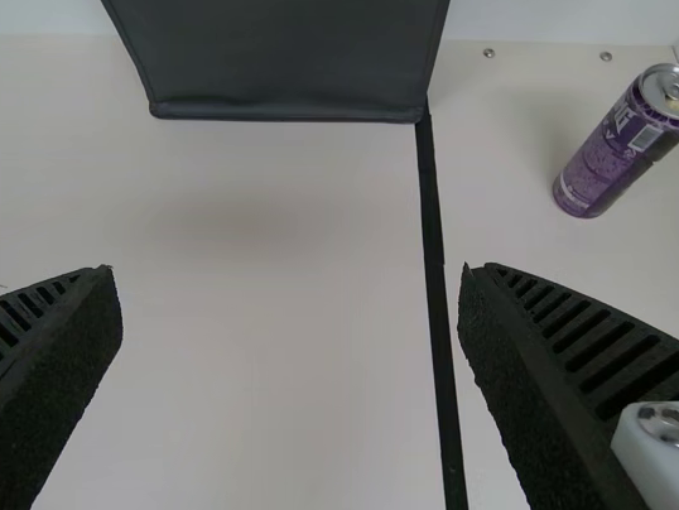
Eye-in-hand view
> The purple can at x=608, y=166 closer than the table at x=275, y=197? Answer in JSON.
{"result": true}
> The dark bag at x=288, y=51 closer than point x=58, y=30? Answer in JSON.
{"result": true}
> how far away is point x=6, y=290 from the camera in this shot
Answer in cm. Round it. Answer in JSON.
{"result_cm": 45}
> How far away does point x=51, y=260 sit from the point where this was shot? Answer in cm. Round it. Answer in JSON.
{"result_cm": 46}
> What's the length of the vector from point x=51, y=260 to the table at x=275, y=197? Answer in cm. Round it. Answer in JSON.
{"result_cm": 22}
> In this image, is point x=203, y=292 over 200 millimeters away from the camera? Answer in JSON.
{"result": true}
